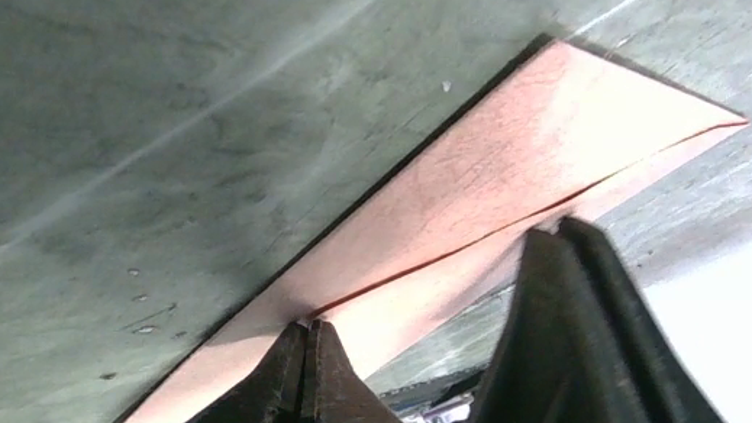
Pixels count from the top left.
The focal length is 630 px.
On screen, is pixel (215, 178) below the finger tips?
No
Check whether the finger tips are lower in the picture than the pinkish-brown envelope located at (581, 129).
Yes
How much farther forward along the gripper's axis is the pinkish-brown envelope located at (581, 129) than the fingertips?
About 0.9 cm
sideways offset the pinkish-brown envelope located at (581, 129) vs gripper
5.1 cm right
